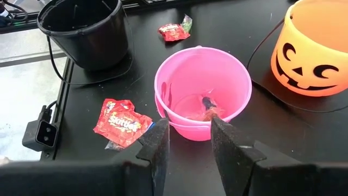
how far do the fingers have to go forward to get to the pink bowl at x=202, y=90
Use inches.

Something like 10 inches.

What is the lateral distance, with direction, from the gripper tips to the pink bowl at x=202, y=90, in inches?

Something like 2 inches right.

